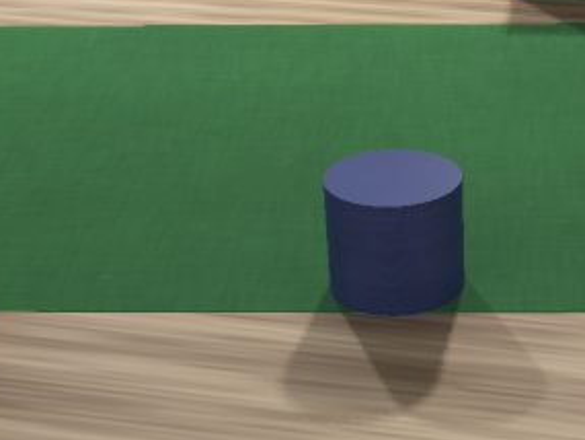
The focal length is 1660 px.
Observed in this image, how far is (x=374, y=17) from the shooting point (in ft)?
1.903

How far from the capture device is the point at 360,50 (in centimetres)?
55.0

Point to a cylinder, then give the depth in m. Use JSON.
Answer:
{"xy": [395, 231], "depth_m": 0.377}

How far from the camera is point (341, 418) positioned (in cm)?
34.9

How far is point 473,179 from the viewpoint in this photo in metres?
0.453

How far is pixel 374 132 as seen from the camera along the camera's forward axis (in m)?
0.487
